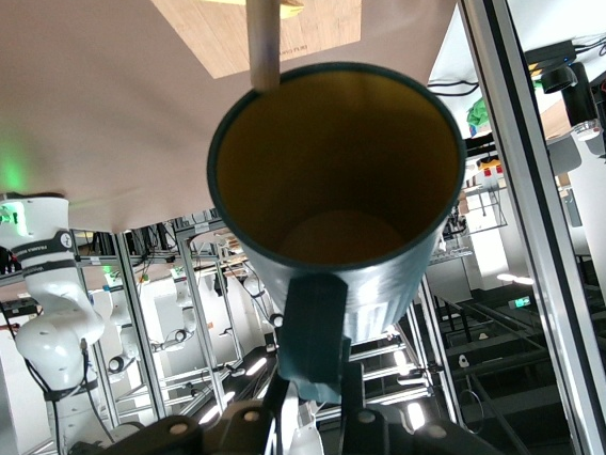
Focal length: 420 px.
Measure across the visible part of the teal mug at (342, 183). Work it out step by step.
Actual size ≈ 9.7 cm
Endpoints: (298, 69), (396, 320)
Size in pixels = √((396 - 298)² + (320 - 69)²) = 269 px
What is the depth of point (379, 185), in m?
0.18
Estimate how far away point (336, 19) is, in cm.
57.7
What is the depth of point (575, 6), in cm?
76.1
